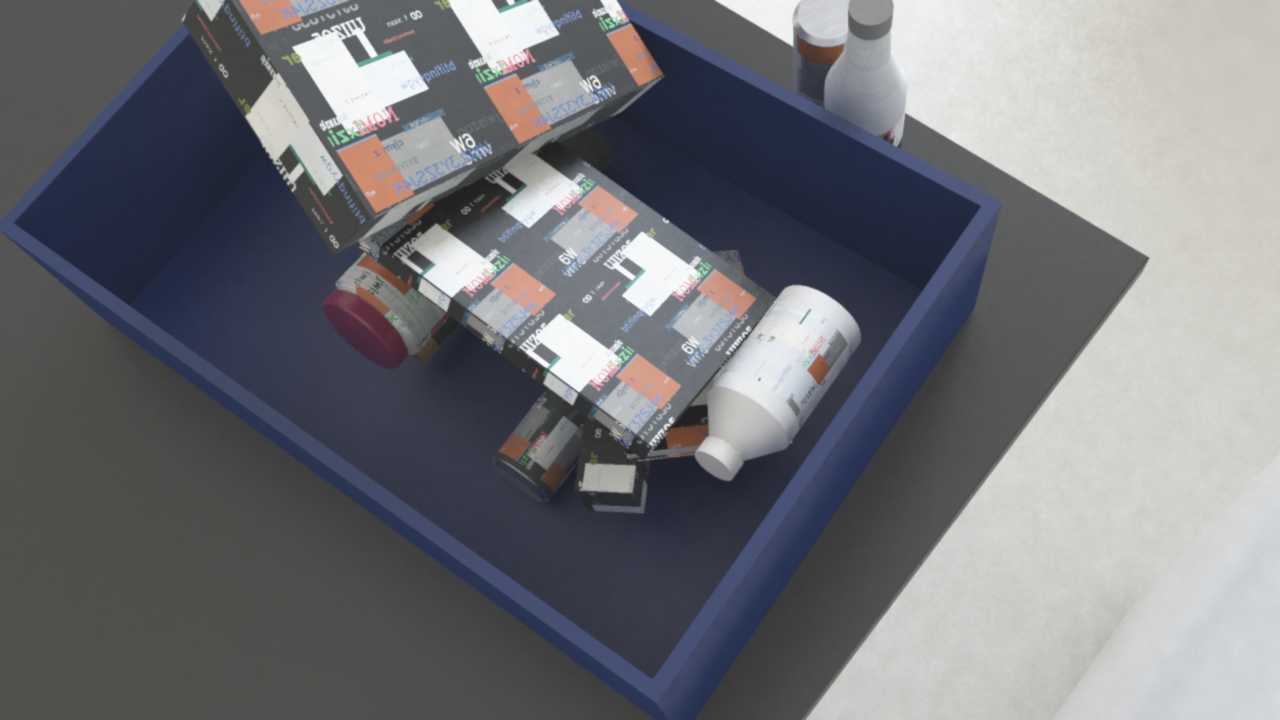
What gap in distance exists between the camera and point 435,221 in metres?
0.896

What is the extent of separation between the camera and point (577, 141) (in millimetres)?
1093

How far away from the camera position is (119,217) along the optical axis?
1085 mm

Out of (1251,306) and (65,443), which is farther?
(1251,306)

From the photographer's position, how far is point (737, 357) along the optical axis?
0.914 m

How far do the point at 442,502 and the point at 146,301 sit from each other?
326 mm

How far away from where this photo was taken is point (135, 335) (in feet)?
3.408

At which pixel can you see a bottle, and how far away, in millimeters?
(776,379), 891 millimeters

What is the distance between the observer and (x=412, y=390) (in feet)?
3.575

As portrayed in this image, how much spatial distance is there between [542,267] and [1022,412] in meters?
0.389

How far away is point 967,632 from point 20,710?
1111 millimetres

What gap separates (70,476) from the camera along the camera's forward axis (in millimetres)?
1099

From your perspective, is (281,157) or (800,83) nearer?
(281,157)

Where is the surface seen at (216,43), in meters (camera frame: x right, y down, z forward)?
(-0.261, -0.195, 0.837)

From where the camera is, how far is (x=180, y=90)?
3.503 ft

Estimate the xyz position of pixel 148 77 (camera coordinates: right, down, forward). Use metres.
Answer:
(-0.374, -0.215, 1.032)

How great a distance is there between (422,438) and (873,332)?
365mm

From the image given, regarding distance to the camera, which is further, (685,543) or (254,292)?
(254,292)
